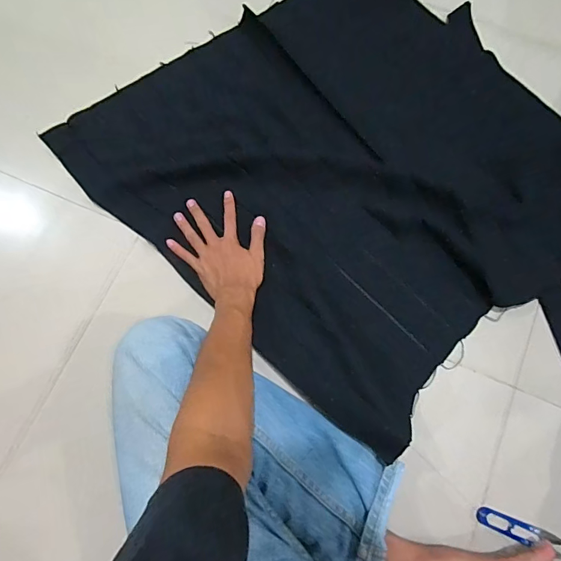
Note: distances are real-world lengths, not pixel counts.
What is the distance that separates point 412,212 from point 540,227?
0.199m

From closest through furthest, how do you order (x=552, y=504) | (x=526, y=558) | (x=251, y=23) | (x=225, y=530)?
(x=225, y=530) < (x=526, y=558) < (x=552, y=504) < (x=251, y=23)

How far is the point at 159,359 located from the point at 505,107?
0.657 meters

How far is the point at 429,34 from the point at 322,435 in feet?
2.298

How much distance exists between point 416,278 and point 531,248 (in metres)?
0.184

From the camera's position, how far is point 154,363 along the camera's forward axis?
466 mm

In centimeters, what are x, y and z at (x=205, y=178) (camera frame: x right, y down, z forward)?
(-11.8, -16.2, 65.2)

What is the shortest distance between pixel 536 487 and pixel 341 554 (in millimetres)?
280

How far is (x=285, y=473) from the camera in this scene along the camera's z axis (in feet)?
1.518

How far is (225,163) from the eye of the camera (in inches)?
25.90

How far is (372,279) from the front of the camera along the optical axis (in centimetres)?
60.0

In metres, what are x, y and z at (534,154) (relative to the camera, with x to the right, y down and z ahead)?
(0.404, -0.201, 0.617)

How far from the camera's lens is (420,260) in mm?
596

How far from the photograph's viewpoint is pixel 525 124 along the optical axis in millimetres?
632

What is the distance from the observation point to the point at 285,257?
60.2 cm

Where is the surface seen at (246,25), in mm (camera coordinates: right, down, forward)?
(-58, -446, 712)

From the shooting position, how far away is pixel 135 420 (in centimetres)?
45.3

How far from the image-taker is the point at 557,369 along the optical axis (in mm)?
549

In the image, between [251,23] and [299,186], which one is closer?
[299,186]

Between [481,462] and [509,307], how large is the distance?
0.720 ft

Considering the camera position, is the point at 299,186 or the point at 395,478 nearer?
the point at 395,478

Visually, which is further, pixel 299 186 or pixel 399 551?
pixel 299 186

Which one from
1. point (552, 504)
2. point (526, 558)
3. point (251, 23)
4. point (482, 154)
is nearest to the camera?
point (526, 558)
